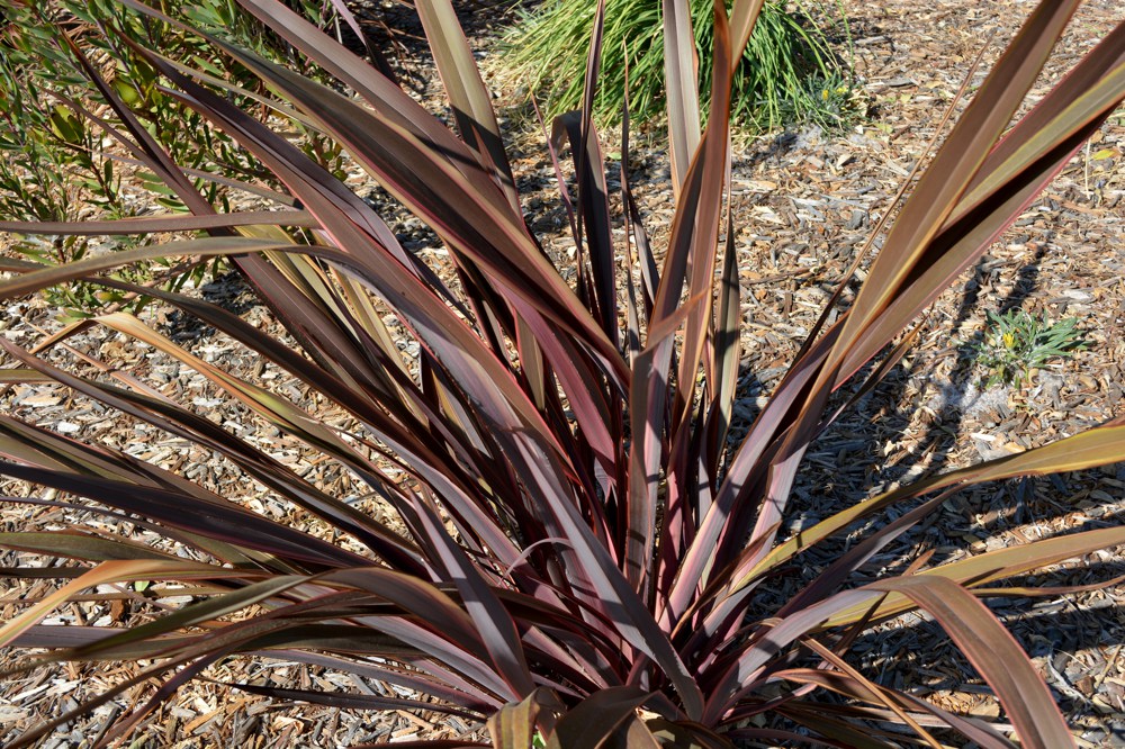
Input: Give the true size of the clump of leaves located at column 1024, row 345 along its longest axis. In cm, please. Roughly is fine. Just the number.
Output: 18
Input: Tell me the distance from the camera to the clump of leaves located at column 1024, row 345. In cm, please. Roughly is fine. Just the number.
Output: 222
